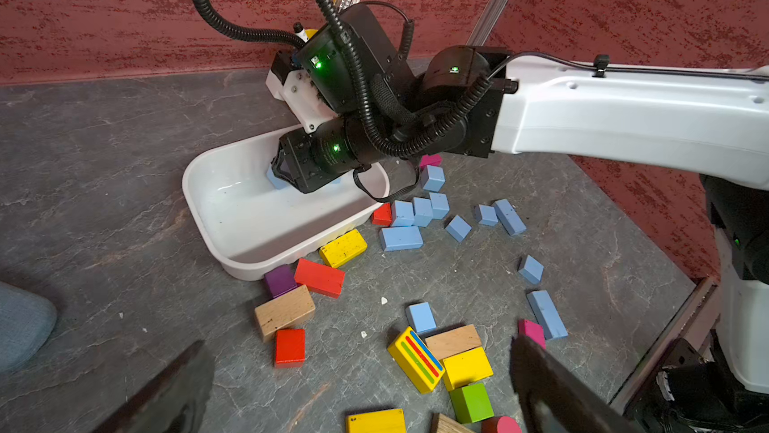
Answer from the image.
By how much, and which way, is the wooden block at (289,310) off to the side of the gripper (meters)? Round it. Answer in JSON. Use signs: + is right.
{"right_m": -0.08}
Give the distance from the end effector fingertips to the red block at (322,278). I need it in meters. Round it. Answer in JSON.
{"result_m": 0.29}
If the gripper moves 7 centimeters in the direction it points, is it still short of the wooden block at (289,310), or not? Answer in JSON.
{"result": true}
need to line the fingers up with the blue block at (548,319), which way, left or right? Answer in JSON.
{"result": "right"}
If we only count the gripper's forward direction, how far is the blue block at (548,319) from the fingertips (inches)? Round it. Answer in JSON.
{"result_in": 9}
